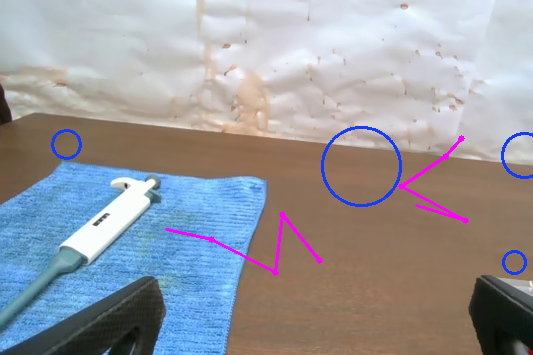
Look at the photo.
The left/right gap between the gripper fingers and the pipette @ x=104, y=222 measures 224 mm to the left.
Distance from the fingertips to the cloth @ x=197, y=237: 287 mm.
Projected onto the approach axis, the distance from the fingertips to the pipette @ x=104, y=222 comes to 188 mm.
